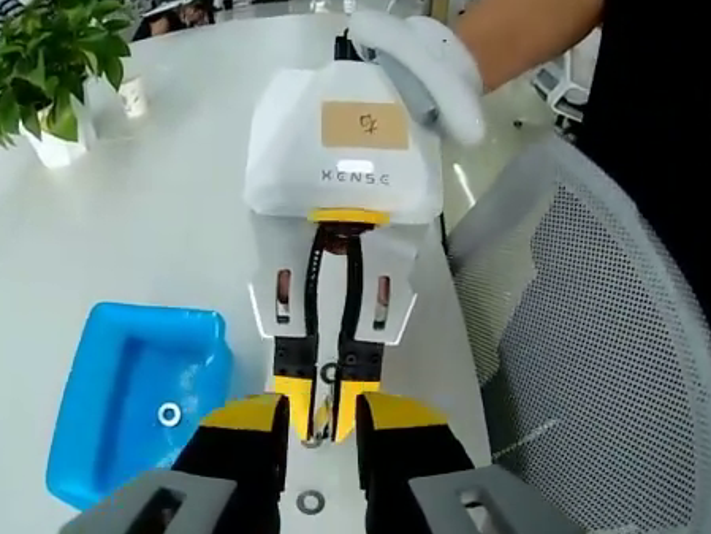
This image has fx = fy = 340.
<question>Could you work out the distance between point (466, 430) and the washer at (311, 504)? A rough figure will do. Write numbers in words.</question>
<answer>Thirteen centimetres.</answer>
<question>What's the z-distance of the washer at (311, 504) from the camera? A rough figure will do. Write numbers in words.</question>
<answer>Nineteen centimetres.</answer>
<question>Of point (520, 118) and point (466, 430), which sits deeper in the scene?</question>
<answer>Point (520, 118).</answer>
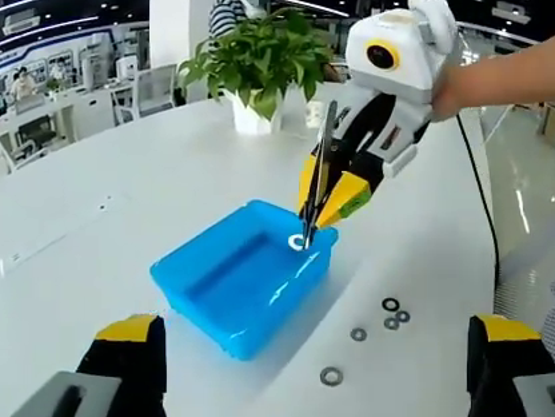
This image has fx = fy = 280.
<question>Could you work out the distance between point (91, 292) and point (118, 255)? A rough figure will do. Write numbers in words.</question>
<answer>Seven centimetres.</answer>
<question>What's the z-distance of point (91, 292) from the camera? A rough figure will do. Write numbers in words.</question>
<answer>Twenty-eight centimetres.</answer>
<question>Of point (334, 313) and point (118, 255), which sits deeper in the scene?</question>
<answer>Point (118, 255).</answer>
